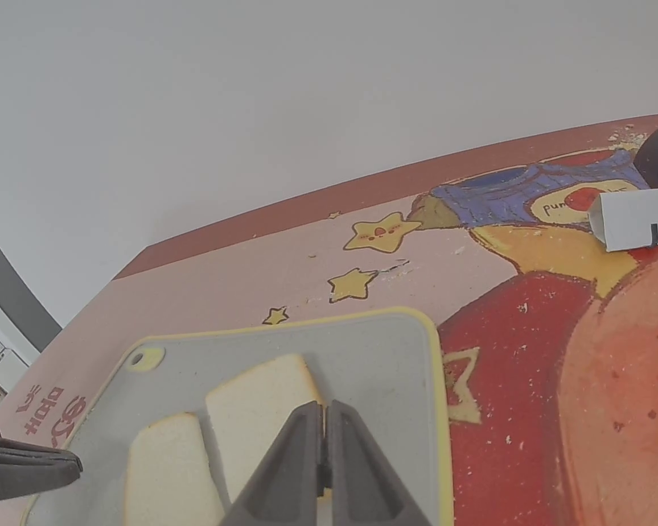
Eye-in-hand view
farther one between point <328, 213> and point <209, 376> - Point <328, 213>
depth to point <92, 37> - 0.305 meters
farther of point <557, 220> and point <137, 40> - Point <137, 40>
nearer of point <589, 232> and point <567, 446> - Point <567, 446>
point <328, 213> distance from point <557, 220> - 0.220 meters
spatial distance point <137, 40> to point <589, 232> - 0.554 meters
